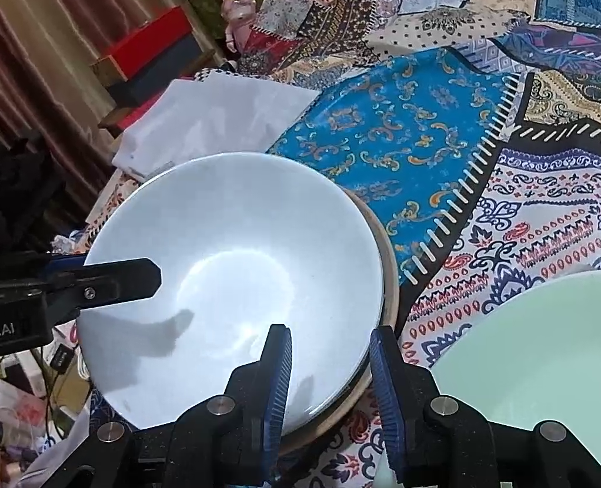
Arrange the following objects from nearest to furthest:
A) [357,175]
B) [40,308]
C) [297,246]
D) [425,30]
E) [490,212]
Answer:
[40,308]
[297,246]
[490,212]
[357,175]
[425,30]

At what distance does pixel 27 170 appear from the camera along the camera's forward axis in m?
0.935

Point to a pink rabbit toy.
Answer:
[236,7]

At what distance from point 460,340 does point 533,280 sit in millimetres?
68

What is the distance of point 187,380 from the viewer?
161mm

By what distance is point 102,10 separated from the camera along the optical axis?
119.3 centimetres

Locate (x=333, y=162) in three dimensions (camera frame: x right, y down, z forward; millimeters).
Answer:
(25, -63, 276)

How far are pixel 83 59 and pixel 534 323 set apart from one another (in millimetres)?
1699

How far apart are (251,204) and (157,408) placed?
112 millimetres

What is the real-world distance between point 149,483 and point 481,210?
8.72 inches

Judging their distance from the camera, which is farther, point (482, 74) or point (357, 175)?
point (482, 74)

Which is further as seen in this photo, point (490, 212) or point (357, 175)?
point (357, 175)

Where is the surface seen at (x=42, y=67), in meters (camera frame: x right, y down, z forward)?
(-1.071, -0.723, 1.080)

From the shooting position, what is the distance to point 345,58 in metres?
0.687

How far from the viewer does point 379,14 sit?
2.507 ft

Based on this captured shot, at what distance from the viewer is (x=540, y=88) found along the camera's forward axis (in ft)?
0.808

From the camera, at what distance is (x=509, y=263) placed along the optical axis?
6.73 inches

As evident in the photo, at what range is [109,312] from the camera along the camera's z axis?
0.542ft
